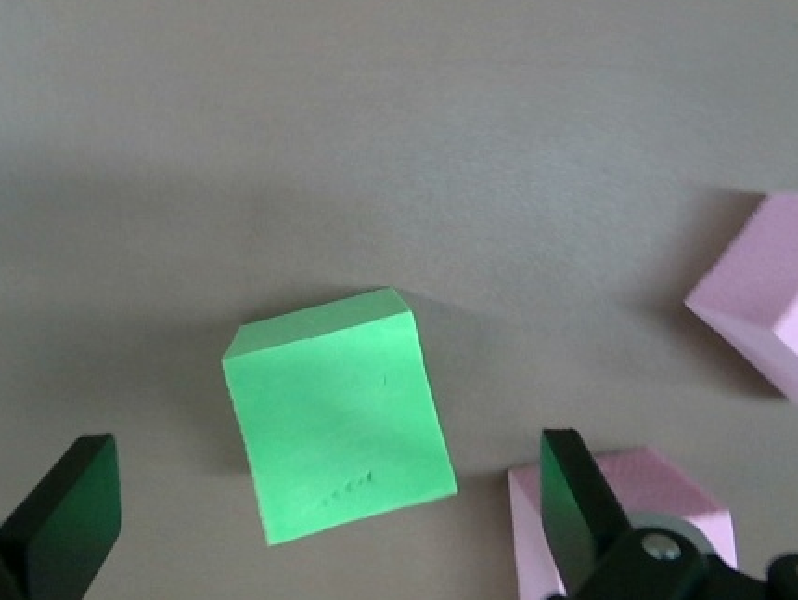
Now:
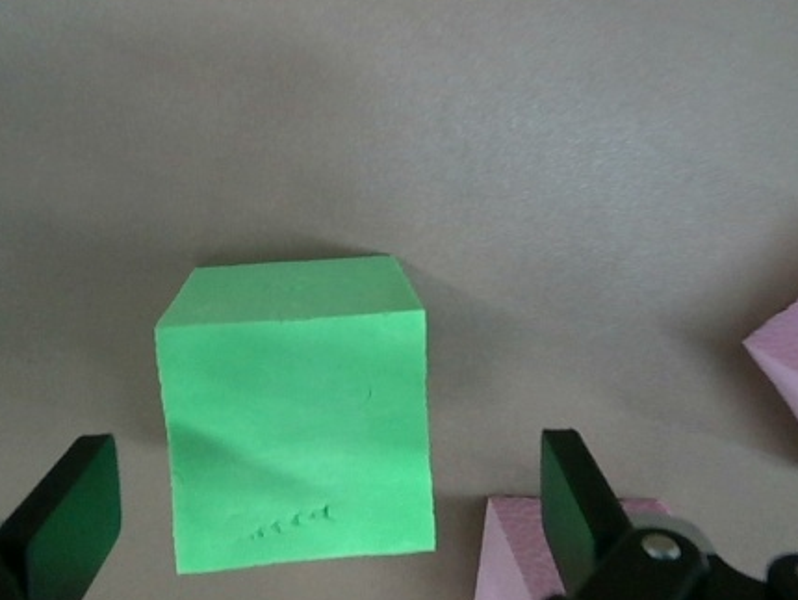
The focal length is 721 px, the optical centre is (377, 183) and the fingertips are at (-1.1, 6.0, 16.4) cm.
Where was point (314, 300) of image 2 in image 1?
[332, 322]
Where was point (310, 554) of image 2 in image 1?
[365, 512]
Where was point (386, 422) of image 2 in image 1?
[401, 400]
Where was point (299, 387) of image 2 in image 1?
[331, 385]
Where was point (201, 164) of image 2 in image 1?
[232, 244]
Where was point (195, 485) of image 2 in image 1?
[270, 473]
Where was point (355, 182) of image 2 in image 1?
[351, 236]
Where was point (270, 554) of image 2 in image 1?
[334, 518]
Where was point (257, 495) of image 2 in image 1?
[316, 473]
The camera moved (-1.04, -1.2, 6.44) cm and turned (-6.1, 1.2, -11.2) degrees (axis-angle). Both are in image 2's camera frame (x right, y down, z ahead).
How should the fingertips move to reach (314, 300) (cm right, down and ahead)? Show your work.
Match in image 1: (332, 322)
Lens distortion: small
With the camera's turn undone = (332, 322) rotated by (6.1, -1.2, 11.2) degrees = (299, 232)
Shift in y = 232 - 300 = -68 px
Pixels from centre = 232 - 183 = 49 px
Depth = (focal length * move down - pixels from centre * move ahead) / shift = (721 * (-1.2) - 49 * 6.44) / (-68) = (-865.2 - 315.56) / (-68) = -1180.76 / (-68) = 17.4 cm
Right of the camera = (x - centre x) * depth / focal length = (314 - 377) * 17.4 / 721 = -1.5 cm
Down from the camera = (y - centre y) * depth / focal length = (300 - 183) * 17.4 / 721 = 2.8 cm
Offset = (right, down, depth) - fingertips = (-1.5, 2.8, 17.4) - (-1.1, 6.0, 16.4) = (-0.4, -3.2, 1.0) cm
Between the fingers? no
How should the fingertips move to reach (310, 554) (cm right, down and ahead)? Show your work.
Match in image 1: (365, 512)
Lens distortion: small
With the camera's turn undone = (365, 512) rotated by (6.1, -1.2, 11.2) degrees = (297, 415)
Shift in y = 415 - 554 = -139 px
Pixels from centre = 415 - 183 = 232 px
Depth = (focal length * move down - pixels from centre * move ahead) / shift = (721 * (-1.2) - 232 * 6.44) / (-139) = (-865.2 - 1494.08) / (-139) = -2359.28 / (-139) = 17.0 cm
Right of the camera = (x - centre x) * depth / focal length = (310 - 377) * 17.0 / 721 = -1.6 cm
Down from the camera = (y - centre y) * depth / focal length = (554 - 183) * 17.0 / 721 = 8.7 cm
Offset = (right, down, depth) - fingertips = (-1.6, 8.7, 17.0) - (-1.1, 6.0, 16.4) = (-0.5, 2.7, 0.6) cm
Between the fingers? no
